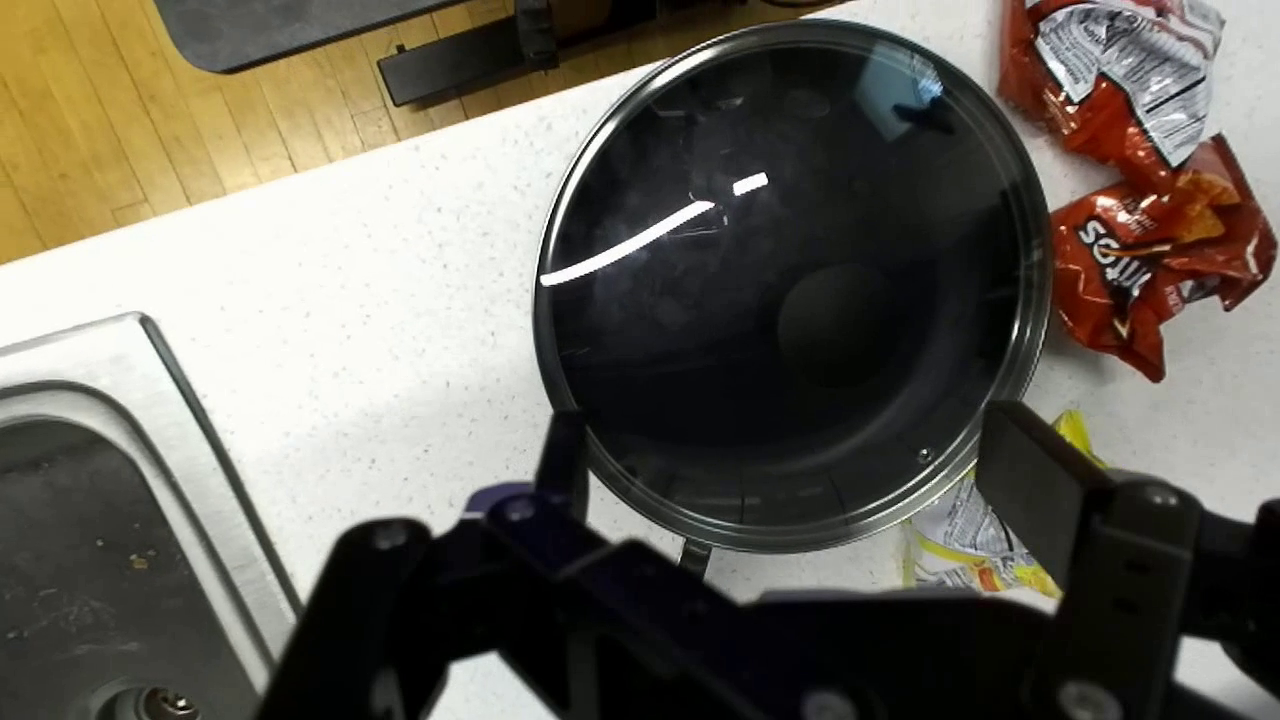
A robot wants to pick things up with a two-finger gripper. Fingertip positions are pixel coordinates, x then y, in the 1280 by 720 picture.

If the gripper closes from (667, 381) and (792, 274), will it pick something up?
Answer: No

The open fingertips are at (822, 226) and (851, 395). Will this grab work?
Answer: Yes

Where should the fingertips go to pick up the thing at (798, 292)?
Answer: [[785, 395], [843, 240]]

